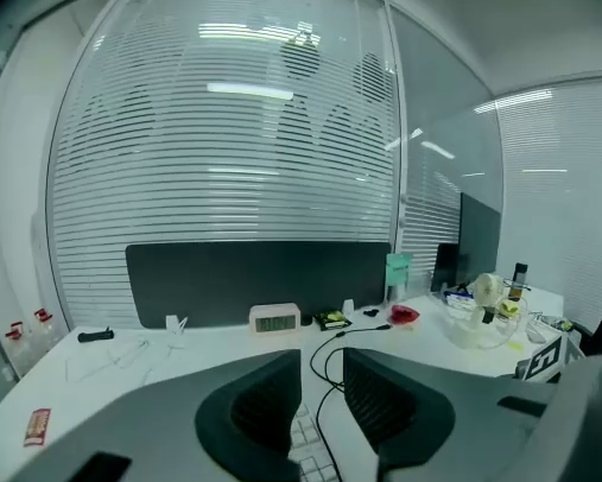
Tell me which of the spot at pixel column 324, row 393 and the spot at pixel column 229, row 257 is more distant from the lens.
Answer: the spot at pixel column 229, row 257
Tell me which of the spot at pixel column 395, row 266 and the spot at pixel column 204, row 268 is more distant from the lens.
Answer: the spot at pixel column 395, row 266
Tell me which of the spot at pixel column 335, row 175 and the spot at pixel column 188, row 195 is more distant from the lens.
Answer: the spot at pixel column 335, row 175
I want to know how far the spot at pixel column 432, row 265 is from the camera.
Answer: roughly 73.0cm
